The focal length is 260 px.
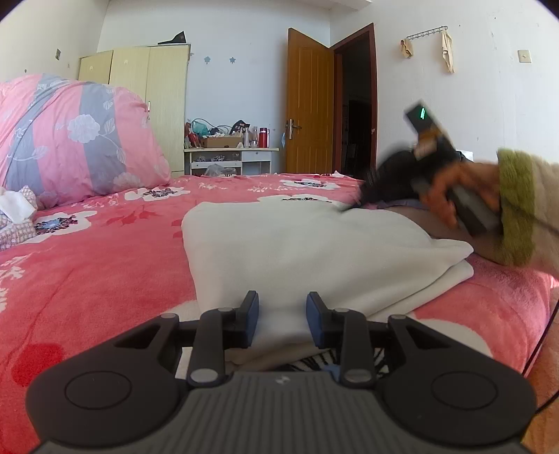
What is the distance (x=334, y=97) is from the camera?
263.4cm

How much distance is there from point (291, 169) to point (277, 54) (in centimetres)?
137.0

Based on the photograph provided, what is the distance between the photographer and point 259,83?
238.9 cm

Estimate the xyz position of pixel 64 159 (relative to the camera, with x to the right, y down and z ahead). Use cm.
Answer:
(-65.9, -24.3, 55.8)

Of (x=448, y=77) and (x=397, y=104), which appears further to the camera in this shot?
(x=397, y=104)

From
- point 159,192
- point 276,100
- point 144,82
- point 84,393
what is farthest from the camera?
point 276,100

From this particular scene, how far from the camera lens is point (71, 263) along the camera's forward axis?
24.1 centimetres

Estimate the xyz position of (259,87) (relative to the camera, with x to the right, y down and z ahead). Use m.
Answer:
(-0.228, -1.593, 2.403)

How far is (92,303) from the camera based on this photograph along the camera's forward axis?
0.169 metres

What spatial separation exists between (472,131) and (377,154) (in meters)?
0.999

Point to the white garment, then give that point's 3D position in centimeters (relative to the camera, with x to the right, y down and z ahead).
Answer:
(314, 244), at (2.4, 0.4, 18.5)

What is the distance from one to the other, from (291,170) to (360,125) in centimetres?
131.7

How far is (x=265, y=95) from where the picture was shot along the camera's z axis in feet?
8.010

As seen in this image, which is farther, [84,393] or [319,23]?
[319,23]

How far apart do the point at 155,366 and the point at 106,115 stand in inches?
36.56

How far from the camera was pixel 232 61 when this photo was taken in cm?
223.5

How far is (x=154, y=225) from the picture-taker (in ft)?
1.399

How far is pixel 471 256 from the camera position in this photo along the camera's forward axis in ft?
0.897

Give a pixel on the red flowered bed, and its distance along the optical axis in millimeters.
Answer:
(87, 279), 208 millimeters
